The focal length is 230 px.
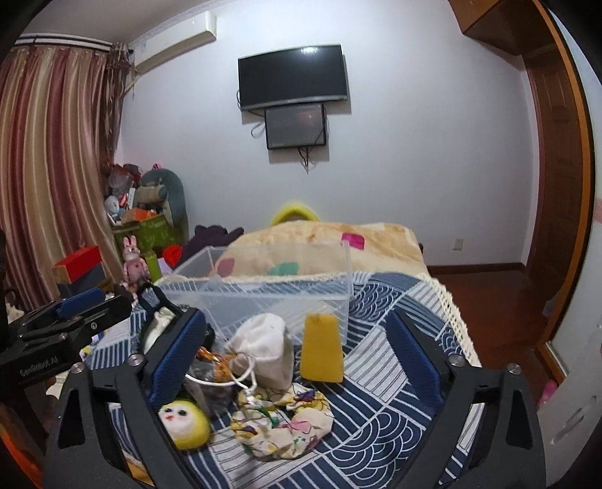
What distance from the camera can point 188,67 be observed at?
1319 millimetres

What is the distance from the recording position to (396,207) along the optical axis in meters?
1.508

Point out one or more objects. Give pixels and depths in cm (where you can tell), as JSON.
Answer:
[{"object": "yellow foam wedge", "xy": [322, 350], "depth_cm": 19.3}, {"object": "white drawstring pouch", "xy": [263, 350], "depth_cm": 17.7}, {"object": "yellow round face plush", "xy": [184, 421], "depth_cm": 13.2}, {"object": "floral cloth", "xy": [282, 425], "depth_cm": 14.6}, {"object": "blue patterned bedcover", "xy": [380, 399], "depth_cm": 17.0}, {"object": "clear plastic box", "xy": [263, 293]}]

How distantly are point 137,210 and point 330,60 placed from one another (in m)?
1.668

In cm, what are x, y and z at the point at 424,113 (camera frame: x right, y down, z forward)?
(89.2, -94.0, 121.5)

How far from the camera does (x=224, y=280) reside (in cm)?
43.2

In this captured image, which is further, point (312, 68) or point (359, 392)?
point (312, 68)

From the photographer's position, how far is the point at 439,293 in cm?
29.6

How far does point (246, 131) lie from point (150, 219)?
0.933m

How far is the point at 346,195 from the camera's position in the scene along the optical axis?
1542 mm

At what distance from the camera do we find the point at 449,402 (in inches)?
1.76

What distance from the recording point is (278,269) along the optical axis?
0.405 m

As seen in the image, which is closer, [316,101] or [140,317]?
[140,317]

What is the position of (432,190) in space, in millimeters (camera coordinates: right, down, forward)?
(979, -420, 1407)

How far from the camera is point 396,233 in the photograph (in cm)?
83.5

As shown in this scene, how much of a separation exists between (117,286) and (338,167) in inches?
56.46

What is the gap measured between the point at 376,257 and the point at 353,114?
43.58 inches

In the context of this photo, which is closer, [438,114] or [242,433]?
[242,433]
